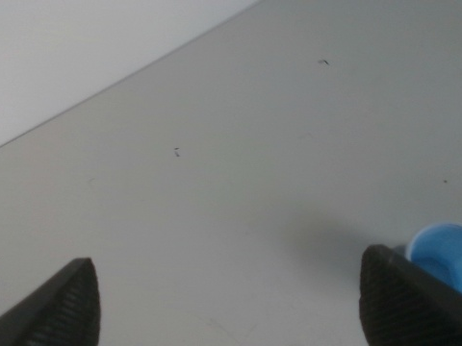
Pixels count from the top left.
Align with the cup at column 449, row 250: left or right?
Right.
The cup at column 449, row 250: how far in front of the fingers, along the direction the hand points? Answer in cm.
24.9cm.
